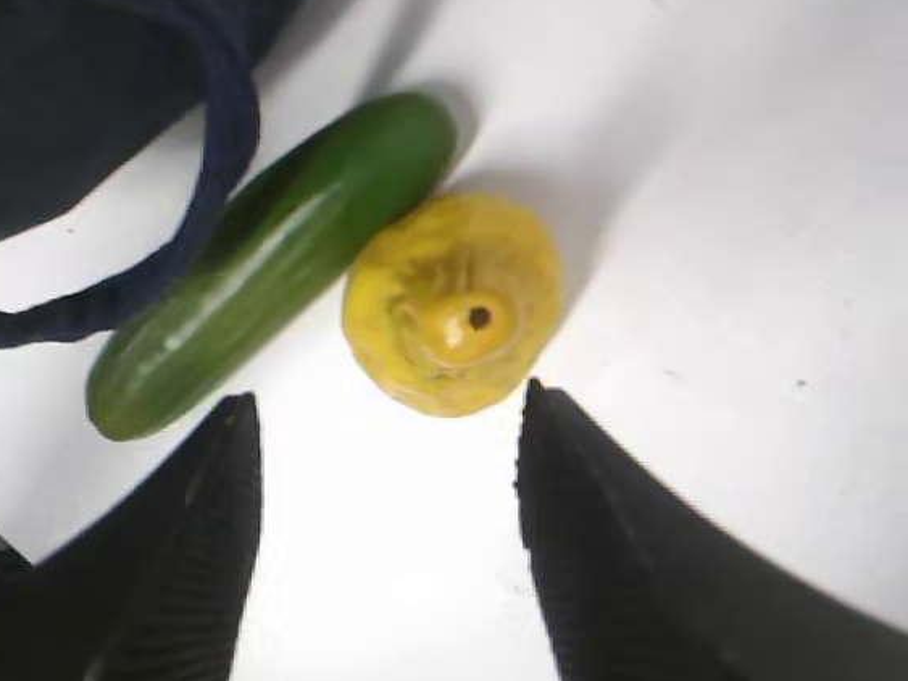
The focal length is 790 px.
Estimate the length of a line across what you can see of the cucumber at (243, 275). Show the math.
True size ≈ 16.8 cm
Edge pixels: (91, 416), (433, 102)
Apparent size = √((433 − 91)² + (416 − 102)²) = 464 px
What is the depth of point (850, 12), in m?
0.243
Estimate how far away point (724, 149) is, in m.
0.258
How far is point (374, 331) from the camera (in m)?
0.237
